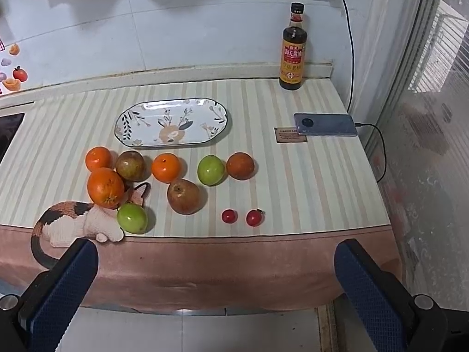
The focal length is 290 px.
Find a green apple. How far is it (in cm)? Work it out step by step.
Location: (211, 169)
Edges: (211, 154), (211, 185)
Size in pixels = 185 - 154 = 31 px
Real size: about 6.1 cm
Depth = focal length * real size / size in pixels = 290 * 6.1 / 31 = 57.1 cm
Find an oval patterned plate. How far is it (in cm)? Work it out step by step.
Location: (190, 121)
Edges: (115, 127), (227, 119)
Size in pixels = sqrt((227 - 115)^2 + (127 - 119)^2) = 112 px
Real size: about 27.7 cm
Depth = focal length * real size / size in pixels = 290 * 27.7 / 112 = 71.7 cm
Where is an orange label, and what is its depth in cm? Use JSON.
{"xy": [291, 65], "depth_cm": 70.2}
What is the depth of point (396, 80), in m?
0.59
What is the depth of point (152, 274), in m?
0.47
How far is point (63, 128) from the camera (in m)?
0.72
